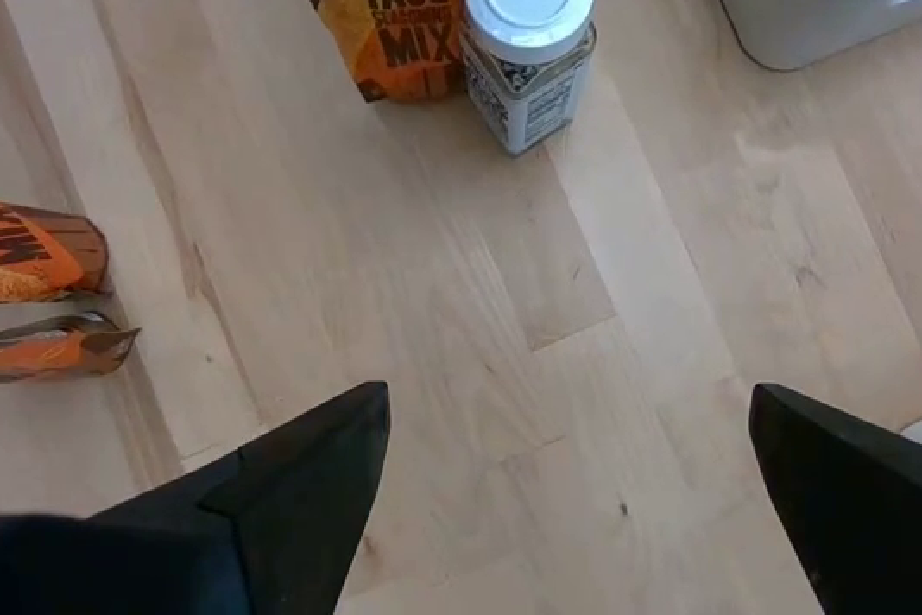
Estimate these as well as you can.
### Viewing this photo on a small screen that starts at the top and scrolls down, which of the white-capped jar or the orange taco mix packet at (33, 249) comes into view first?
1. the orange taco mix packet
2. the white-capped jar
2

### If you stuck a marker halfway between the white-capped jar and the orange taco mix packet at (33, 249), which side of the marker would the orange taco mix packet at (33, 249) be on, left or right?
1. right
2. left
2

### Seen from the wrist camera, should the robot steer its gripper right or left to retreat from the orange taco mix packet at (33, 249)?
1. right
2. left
1

